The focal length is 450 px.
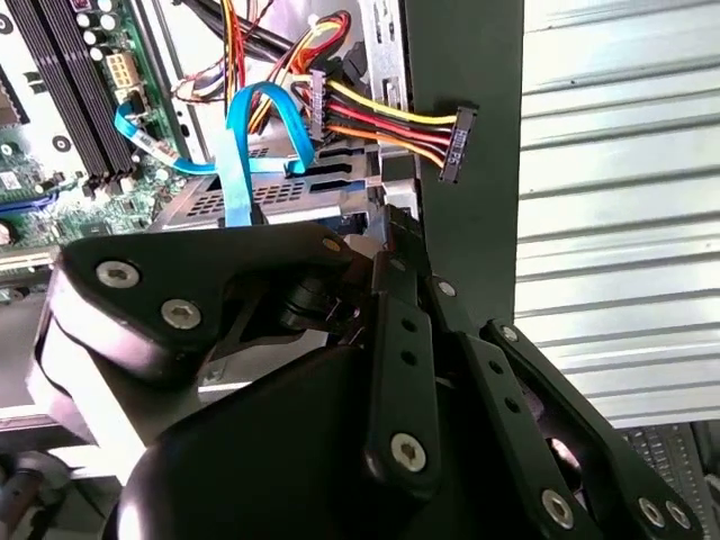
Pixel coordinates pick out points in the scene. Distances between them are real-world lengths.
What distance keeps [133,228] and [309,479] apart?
0.335m

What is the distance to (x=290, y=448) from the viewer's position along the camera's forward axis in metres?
0.065

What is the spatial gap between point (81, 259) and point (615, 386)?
51.2 cm

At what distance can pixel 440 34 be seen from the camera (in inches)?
5.39

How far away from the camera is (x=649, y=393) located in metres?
0.462

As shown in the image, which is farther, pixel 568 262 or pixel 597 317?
pixel 597 317

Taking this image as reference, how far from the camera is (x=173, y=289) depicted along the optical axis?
0.249ft

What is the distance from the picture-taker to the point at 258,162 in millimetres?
255

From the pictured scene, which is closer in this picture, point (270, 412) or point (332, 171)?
point (270, 412)

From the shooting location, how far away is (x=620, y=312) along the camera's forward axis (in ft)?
1.349

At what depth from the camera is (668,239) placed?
37.1cm

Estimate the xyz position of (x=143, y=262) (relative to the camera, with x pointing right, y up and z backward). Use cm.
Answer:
(-3.8, 0.1, -7.7)

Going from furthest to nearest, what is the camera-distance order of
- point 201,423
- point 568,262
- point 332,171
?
point 568,262 > point 332,171 > point 201,423

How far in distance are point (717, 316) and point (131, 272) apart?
19.81 inches

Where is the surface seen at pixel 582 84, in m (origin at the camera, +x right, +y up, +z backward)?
(0.155, 0.127, -0.307)

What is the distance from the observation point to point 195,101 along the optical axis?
0.294 meters

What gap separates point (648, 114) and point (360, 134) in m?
0.273

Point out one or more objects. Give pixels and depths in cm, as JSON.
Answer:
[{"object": "loose black power connector", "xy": [455, 145], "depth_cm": 13.9}]
